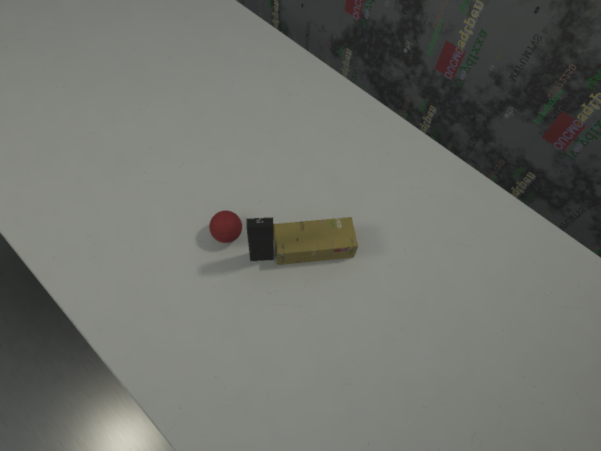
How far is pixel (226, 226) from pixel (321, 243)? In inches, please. 4.8
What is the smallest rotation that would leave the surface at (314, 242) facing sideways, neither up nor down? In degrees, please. 90
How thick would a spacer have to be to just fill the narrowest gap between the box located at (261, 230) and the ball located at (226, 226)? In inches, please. 0.8
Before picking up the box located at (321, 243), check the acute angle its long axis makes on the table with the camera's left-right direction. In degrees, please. 8
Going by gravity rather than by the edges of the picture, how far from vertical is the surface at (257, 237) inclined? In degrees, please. 0
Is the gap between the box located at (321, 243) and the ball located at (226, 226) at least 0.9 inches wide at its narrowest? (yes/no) Yes.
